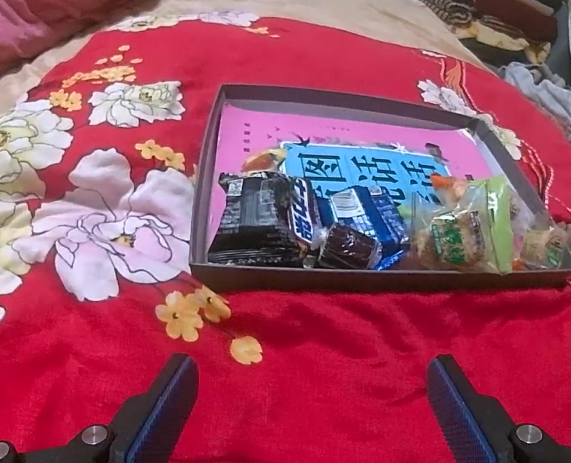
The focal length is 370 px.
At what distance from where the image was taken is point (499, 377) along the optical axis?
0.683 ft

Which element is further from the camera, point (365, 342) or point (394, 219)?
point (394, 219)

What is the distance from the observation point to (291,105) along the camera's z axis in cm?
37.2

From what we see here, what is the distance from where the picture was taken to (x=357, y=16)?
2.652ft

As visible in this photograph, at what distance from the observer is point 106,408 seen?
0.161m

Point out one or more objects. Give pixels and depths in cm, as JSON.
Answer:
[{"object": "shallow dark box", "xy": [384, 280], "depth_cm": 21.7}, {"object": "red blanket", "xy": [324, 450], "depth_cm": 16.9}]

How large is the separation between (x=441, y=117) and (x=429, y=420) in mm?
332

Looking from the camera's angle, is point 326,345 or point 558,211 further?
point 558,211

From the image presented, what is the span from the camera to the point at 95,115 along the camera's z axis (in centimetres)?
31.7

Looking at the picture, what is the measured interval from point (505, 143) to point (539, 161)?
52mm

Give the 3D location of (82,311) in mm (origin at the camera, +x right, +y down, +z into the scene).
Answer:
(-119, 44, 189)

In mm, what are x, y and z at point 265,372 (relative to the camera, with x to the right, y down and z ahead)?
(-12, 78, 196)

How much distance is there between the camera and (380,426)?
0.599 ft

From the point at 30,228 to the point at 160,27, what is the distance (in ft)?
1.439

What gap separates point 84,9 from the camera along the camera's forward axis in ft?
1.875

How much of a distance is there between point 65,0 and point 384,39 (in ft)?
2.136

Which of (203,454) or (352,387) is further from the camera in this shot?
(352,387)

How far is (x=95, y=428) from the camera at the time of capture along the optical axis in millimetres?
72
